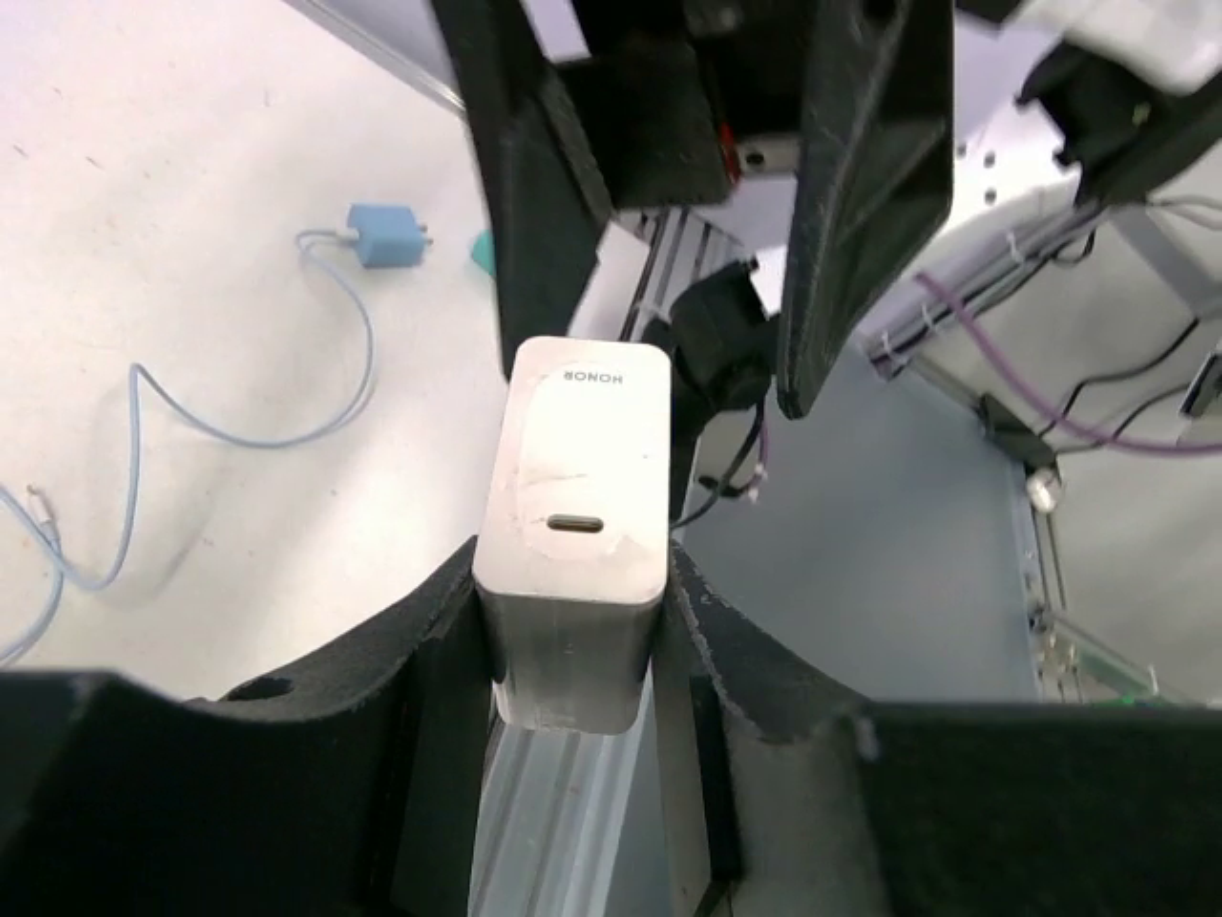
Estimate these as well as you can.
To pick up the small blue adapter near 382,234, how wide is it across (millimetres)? The small blue adapter near 382,234: about 51mm.
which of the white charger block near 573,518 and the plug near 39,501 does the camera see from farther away I'd go with the plug.
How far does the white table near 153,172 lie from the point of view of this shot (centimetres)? 49.4cm from the camera.
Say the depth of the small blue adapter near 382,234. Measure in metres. Approximately 0.535m.
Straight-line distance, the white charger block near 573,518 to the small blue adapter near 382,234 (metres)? Best guess: 0.477m.
